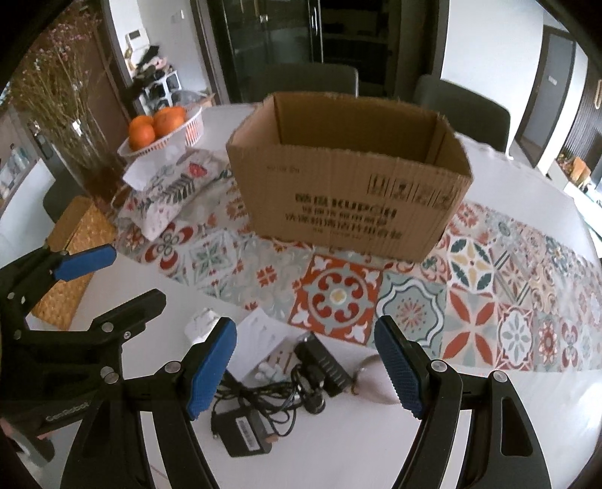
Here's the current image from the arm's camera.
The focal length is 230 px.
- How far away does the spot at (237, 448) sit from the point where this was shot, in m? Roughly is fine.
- Around 0.16 meters
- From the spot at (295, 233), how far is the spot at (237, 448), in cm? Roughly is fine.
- Around 26 centimeters
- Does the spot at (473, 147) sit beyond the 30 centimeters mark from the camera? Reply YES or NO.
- YES
